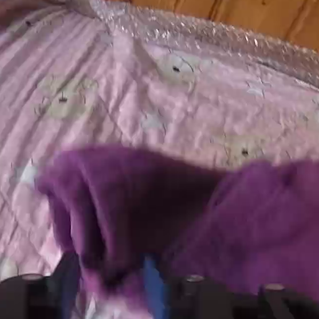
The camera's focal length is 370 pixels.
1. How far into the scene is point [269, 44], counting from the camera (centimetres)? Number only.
38.7
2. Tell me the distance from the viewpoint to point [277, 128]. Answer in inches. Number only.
14.5
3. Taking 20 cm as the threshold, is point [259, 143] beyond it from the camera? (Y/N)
Y
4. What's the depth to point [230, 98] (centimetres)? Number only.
37.9
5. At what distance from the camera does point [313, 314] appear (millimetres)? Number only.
85
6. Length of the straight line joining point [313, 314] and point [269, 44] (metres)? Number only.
0.355
